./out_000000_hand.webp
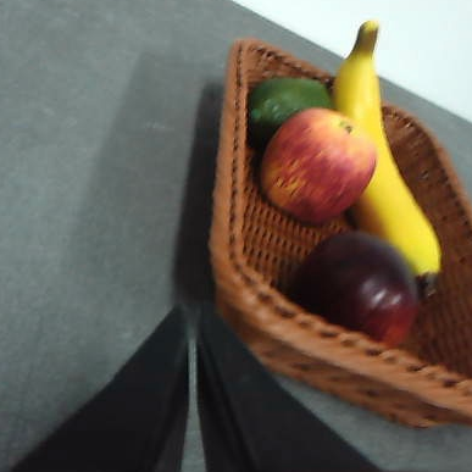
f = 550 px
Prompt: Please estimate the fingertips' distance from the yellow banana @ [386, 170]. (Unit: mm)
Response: 315

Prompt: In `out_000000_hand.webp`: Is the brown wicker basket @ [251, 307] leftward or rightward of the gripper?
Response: right

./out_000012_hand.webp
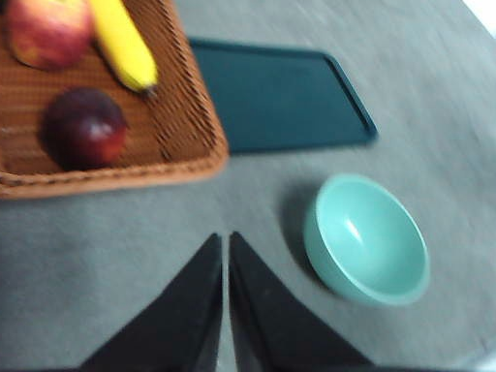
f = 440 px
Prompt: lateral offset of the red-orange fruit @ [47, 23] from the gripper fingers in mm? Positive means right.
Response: -142

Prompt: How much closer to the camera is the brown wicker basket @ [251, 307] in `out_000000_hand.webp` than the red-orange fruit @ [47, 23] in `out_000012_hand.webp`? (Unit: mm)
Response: 122

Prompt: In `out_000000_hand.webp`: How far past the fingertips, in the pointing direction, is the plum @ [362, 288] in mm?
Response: 130

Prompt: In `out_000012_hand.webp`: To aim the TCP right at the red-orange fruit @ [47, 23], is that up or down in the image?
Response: up

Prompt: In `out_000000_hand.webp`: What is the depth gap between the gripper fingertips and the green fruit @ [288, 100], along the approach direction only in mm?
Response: 290

